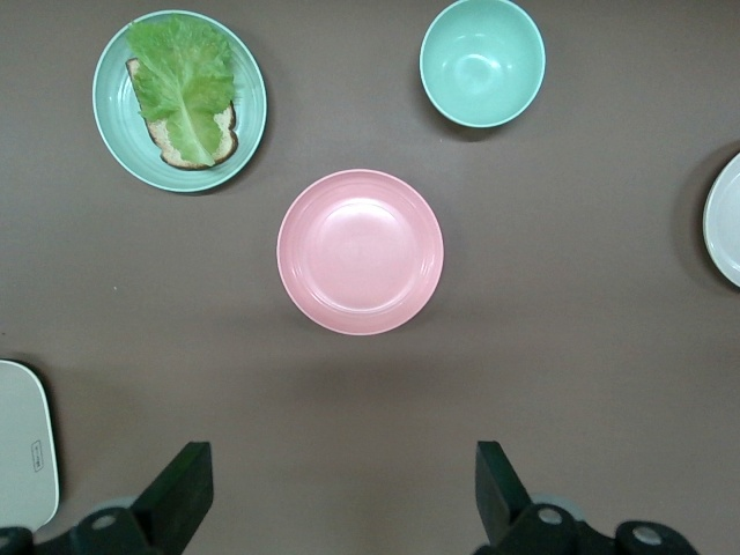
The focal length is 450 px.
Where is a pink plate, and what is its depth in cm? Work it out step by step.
Position in the image: (361, 251)
Edges: (278, 252), (442, 252)
Apparent size = 442 - 278 = 164 px
Physical size ≈ 19.7 cm
Distance from the camera = focal length * physical size / apparent size = 450 * 19.7 / 164 = 54.1 cm
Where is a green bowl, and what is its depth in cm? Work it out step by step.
Position in the image: (481, 58)
Edges: (420, 63), (545, 63)
Apparent size = 545 - 420 = 125 px
Physical size ≈ 13.6 cm
Distance from the camera = focal length * physical size / apparent size = 450 * 13.6 / 125 = 49.0 cm
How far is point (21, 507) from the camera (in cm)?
58.3
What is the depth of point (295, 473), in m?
0.60
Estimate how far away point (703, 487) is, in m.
0.59
